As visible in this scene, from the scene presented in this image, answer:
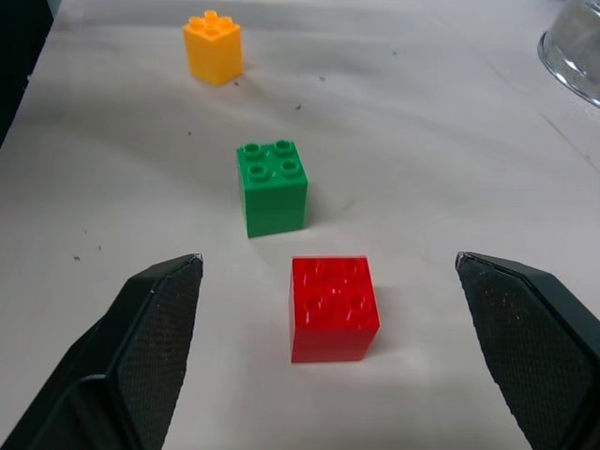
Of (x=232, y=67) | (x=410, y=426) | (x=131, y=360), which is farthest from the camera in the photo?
(x=232, y=67)

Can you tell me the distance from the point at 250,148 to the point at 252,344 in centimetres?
9.2

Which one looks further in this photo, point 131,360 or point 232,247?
point 232,247

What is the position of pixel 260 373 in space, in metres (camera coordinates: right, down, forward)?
(-0.014, 0.059, 0.146)

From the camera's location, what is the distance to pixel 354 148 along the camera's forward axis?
23.6cm

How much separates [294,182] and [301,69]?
0.16 meters

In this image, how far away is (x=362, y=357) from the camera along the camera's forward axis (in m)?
0.15

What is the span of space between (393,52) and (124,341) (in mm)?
325

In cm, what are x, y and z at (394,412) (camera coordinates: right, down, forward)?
(3.8, 7.2, 14.0)

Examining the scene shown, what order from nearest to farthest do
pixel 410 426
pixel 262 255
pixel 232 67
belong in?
pixel 410 426, pixel 262 255, pixel 232 67

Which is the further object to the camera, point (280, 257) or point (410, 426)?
point (280, 257)

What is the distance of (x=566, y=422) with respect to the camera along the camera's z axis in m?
0.06

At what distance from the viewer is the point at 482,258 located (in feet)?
0.30

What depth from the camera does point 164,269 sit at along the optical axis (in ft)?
0.27

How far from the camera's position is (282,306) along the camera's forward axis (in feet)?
0.55

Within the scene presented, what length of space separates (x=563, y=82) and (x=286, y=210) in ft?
0.98

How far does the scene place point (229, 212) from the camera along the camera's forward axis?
0.655ft

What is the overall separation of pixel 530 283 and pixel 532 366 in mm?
16

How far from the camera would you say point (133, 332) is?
63 mm

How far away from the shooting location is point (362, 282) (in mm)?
140

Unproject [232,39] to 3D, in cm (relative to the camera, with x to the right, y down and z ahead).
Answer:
(-4.3, -12.9, 25.8)

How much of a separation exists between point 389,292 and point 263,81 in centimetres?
18.7

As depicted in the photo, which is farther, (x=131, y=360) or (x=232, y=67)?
(x=232, y=67)
